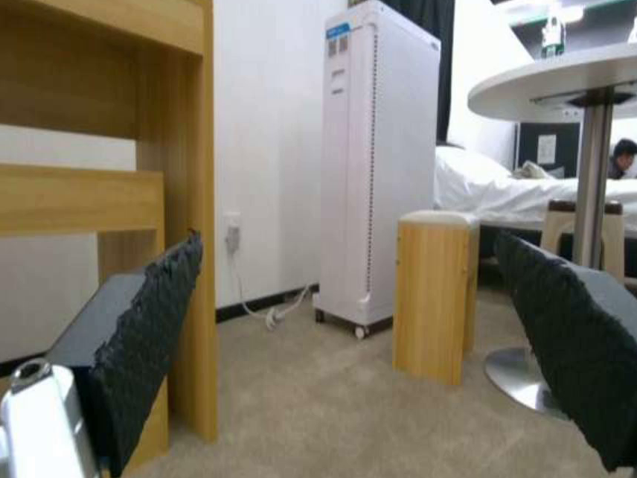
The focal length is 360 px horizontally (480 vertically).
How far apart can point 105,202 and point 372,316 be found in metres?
1.120

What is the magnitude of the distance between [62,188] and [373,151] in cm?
108.6

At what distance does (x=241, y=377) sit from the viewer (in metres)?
1.222

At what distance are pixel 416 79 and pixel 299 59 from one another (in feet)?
2.203

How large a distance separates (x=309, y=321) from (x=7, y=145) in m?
1.233

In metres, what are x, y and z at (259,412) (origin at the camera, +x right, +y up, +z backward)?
(-0.171, -0.376, -1.040)

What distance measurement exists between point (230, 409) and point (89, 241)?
0.679 m

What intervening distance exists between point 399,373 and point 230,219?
0.947 metres

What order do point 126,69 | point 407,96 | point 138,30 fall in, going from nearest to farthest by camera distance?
point 138,30 → point 126,69 → point 407,96

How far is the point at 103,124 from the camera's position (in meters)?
1.018

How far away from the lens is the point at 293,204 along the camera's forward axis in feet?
6.687

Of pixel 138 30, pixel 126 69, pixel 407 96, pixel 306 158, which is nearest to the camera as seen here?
pixel 138 30

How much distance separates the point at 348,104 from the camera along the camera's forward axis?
153.7 cm

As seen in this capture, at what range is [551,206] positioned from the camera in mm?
1743

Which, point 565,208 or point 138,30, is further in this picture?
point 565,208

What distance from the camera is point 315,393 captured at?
3.756 ft

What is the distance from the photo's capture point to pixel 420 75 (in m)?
1.673

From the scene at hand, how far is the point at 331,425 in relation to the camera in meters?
0.990

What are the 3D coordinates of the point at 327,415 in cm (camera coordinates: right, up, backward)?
(2.5, -38.4, -104.2)

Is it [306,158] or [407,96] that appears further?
[306,158]

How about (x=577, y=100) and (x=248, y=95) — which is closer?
(x=577, y=100)

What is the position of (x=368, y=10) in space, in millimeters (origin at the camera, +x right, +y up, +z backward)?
(200, 680, -1441)

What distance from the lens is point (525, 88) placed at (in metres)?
1.085
